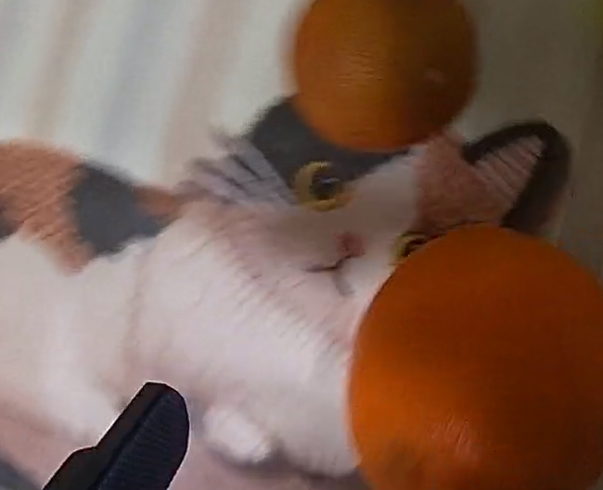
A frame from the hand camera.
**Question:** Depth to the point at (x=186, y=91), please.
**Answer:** 18 centimetres

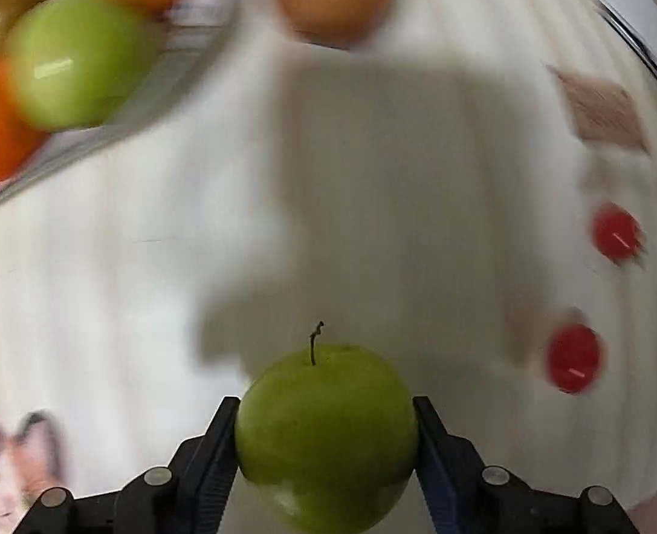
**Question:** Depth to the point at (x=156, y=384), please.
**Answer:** 13 centimetres

